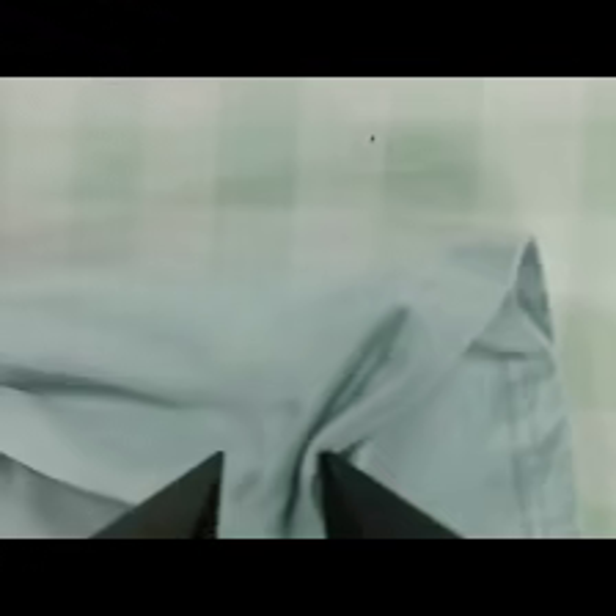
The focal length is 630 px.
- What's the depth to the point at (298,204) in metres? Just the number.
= 0.300
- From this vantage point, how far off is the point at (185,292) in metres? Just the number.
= 0.323
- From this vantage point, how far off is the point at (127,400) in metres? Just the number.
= 0.327
